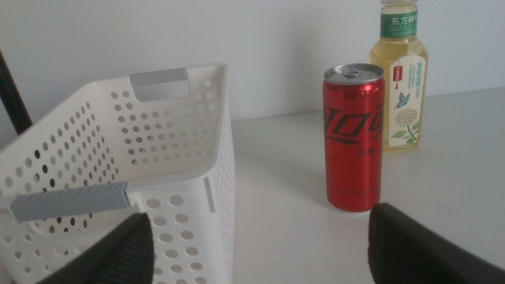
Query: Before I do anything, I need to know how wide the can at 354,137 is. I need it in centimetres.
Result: Approx. 5.2 centimetres.
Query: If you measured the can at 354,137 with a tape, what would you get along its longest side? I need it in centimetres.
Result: Approx. 15.0 centimetres.
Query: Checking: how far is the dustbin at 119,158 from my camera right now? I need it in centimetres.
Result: Approx. 49.1 centimetres.
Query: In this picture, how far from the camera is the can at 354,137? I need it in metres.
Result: Approx. 0.323 metres.
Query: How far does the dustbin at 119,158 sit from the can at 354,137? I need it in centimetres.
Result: Approx. 32.4 centimetres.
